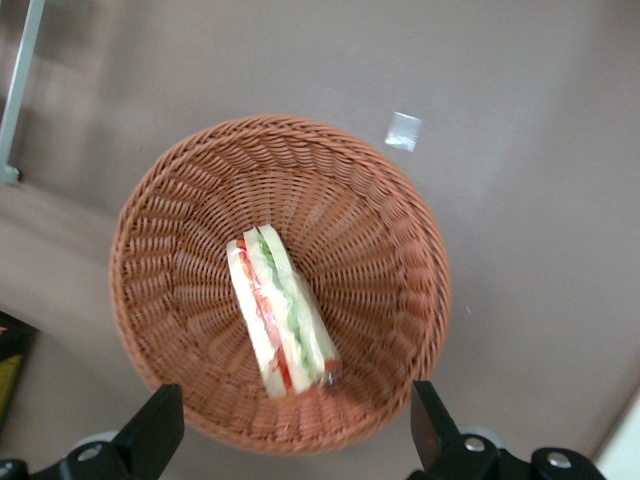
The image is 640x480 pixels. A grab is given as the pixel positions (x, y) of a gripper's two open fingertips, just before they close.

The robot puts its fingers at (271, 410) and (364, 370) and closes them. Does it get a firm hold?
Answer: No

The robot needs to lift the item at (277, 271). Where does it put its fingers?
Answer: [[245, 366], [338, 324]]

